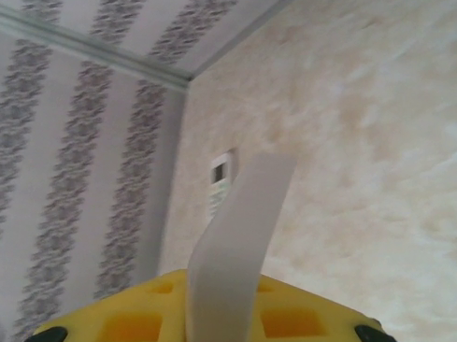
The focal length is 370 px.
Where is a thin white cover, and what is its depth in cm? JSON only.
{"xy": [235, 266], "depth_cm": 5.5}
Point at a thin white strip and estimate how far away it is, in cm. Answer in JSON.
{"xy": [235, 229], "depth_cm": 6.1}
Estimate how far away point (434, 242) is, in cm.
27.6
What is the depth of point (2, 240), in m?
0.687
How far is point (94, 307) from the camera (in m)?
0.070
